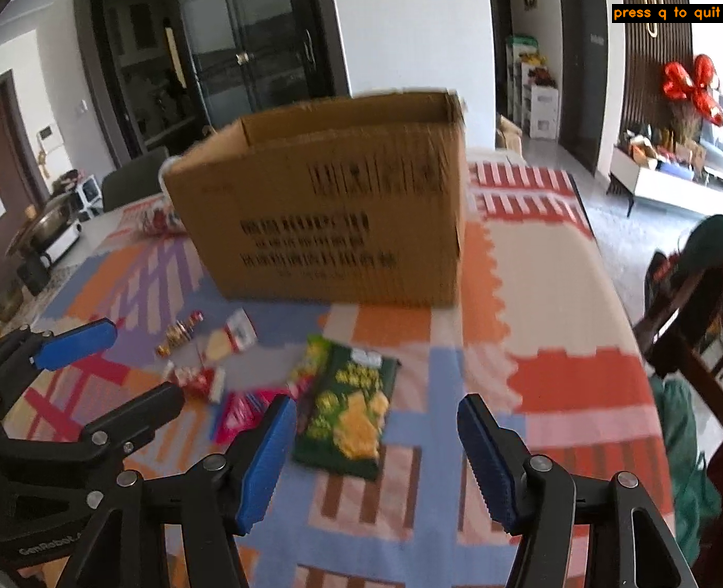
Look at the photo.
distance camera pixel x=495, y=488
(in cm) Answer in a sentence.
The depth is 7.0 cm.
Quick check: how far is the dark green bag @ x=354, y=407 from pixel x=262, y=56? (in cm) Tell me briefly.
Just about 156.9 cm.
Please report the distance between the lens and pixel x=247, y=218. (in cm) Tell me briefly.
22.7 cm.
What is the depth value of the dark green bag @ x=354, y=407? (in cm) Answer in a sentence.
The depth is 18.7 cm.
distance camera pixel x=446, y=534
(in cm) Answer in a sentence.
Its depth is about 13.4 cm.
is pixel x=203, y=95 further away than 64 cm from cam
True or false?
True
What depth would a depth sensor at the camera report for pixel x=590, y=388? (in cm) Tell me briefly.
17.6 cm.
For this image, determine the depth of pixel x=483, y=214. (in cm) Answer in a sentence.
The camera is 35.5 cm from pixel x=483, y=214.
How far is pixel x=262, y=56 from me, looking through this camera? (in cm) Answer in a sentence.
I'd estimate 113.1 cm.
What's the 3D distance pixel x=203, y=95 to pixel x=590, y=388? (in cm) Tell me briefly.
~184.6 cm
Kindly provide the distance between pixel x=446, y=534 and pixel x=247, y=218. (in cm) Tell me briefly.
Roughly 24.6 cm.
